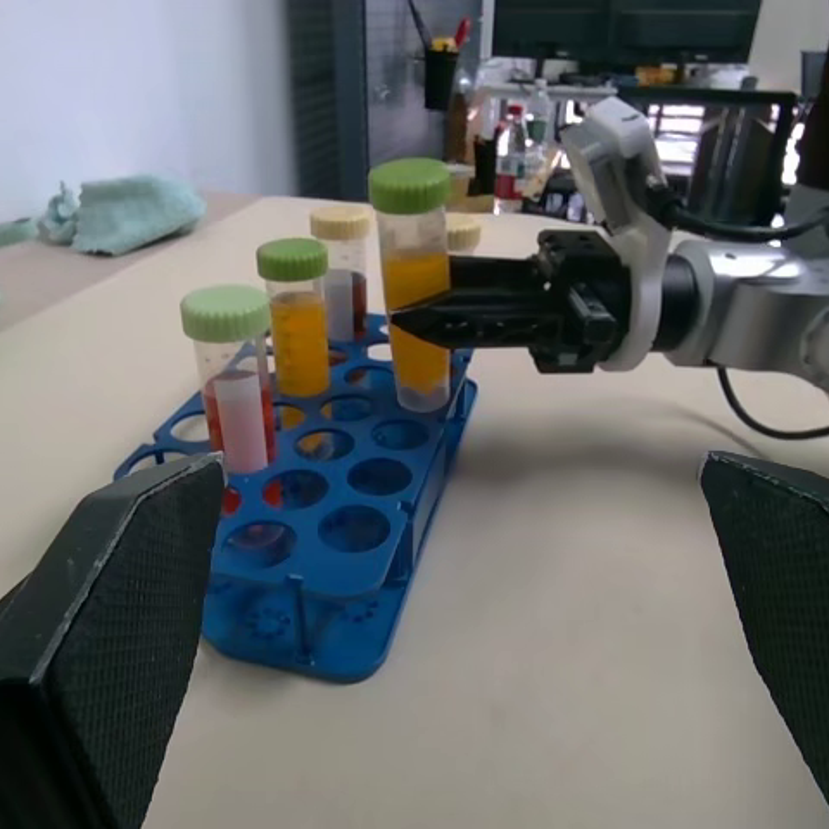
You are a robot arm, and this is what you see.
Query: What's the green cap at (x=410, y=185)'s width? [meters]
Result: Approximately 0.032 m.
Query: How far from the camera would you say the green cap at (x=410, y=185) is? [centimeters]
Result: Its depth is about 26.9 cm.
